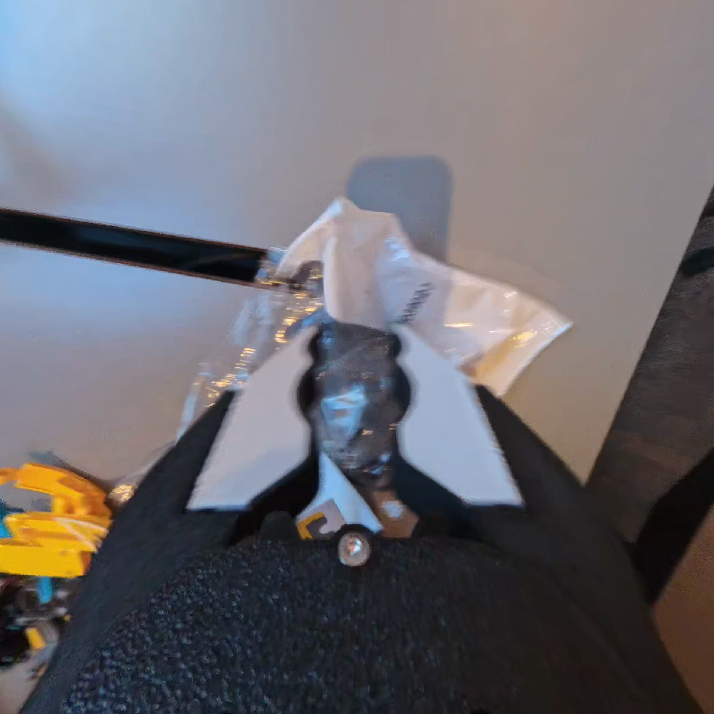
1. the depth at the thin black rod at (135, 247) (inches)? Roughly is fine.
7
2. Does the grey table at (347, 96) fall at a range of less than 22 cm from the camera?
yep
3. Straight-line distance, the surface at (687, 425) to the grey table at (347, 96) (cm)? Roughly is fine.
91
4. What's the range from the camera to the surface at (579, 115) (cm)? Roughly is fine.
12
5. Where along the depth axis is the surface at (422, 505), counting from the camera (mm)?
71
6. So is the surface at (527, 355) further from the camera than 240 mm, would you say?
nope
